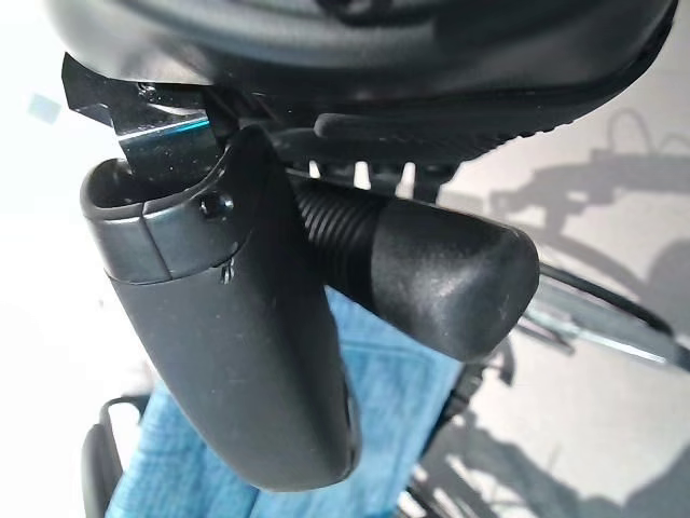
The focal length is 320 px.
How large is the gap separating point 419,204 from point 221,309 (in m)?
0.050

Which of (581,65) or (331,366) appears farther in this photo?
(331,366)

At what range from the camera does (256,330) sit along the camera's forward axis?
7.0 centimetres

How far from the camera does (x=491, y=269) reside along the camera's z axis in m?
0.063

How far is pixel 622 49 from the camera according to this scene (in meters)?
0.053

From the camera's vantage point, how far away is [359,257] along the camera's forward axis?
0.076 meters

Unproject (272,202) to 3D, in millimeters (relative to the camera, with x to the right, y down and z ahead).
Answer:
(-15, -14, 67)

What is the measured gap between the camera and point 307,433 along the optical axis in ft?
0.291

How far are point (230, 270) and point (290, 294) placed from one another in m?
0.015

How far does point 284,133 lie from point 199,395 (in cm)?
6.6

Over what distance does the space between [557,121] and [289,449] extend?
0.101 metres

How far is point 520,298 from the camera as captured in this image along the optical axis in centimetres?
6.9

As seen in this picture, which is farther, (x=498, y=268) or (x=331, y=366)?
(x=331, y=366)

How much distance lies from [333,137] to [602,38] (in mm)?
48

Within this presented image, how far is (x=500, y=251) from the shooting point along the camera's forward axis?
64 mm

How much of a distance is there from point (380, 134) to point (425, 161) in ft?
0.078

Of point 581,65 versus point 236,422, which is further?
point 236,422

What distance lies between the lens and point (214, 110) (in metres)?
0.061

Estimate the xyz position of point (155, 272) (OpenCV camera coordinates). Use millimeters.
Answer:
(-36, 0, 62)

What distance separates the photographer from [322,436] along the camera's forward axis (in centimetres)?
9.1

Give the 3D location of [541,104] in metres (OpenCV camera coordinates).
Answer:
(0.037, -0.031, 0.061)
